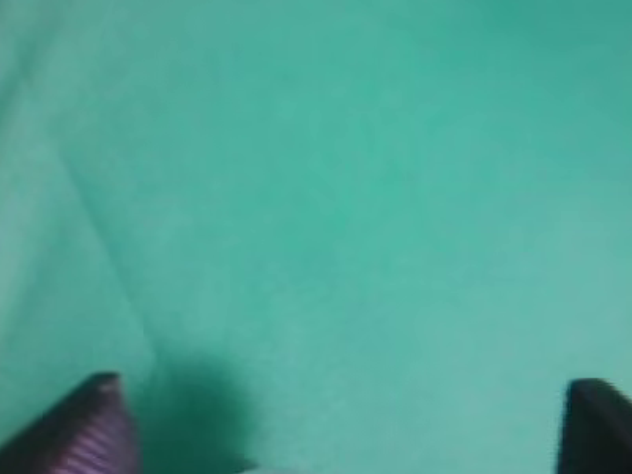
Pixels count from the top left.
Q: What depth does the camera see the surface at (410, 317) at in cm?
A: 25.8 centimetres
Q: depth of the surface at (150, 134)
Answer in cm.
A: 32.7 centimetres
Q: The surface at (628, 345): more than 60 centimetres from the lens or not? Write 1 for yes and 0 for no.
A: 0
